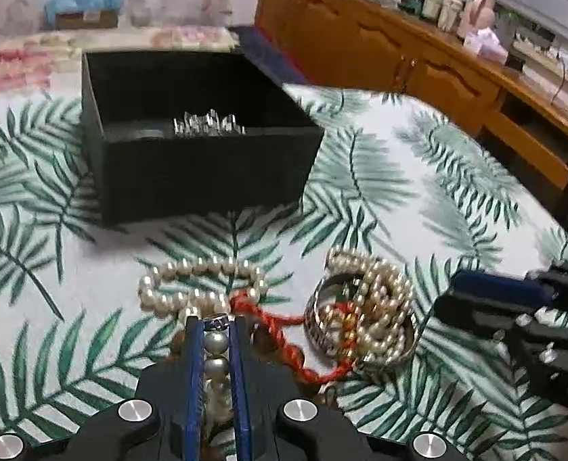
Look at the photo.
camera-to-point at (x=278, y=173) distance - 24.7cm
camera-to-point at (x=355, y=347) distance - 19.4cm
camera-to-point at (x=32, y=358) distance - 14.7cm
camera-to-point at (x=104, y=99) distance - 27.7cm
